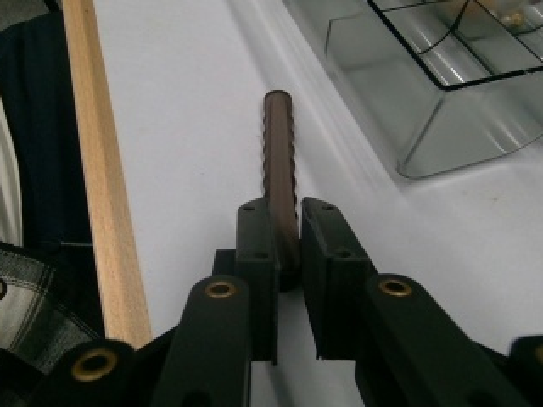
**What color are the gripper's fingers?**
Black

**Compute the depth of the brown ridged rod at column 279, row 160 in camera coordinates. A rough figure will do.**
roughly 12cm

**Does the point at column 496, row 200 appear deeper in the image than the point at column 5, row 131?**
no

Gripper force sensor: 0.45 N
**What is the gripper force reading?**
0.45 N

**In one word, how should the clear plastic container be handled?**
Gently

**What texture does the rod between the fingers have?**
It has a row of wavy ridges along its sides.

